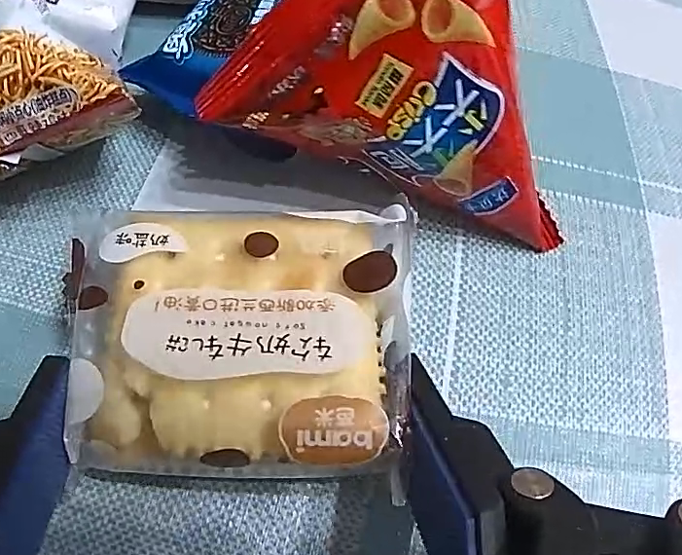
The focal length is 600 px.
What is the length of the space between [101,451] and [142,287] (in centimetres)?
3.6

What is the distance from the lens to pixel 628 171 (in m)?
0.207

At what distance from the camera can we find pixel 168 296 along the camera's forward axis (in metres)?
0.120

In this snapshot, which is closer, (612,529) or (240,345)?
(612,529)

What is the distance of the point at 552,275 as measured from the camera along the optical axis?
0.586 feet

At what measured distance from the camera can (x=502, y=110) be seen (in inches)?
5.95

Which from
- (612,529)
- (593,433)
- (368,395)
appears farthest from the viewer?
(593,433)

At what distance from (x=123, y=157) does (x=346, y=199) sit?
0.253 ft

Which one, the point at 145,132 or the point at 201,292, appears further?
the point at 145,132

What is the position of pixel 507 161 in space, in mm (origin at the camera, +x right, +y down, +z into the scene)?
(47, -31, 159)

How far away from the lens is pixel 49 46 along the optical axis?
154mm

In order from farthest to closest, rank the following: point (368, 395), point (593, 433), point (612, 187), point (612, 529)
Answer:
point (612, 187)
point (593, 433)
point (368, 395)
point (612, 529)

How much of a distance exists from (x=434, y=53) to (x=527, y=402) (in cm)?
9.4

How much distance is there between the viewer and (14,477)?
7.6cm

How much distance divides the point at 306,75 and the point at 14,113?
8.6 cm

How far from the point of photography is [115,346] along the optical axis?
115mm

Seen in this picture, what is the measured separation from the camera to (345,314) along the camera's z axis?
0.121 meters

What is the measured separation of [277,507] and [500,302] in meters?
0.085

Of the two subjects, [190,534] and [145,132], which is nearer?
[190,534]

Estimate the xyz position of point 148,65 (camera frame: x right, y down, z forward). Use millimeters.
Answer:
(-63, -71, 184)

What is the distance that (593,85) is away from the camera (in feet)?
0.772

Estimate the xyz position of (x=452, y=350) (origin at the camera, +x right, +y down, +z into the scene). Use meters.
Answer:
(0.031, 0.020, 0.163)

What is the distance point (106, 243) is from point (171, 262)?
16 millimetres
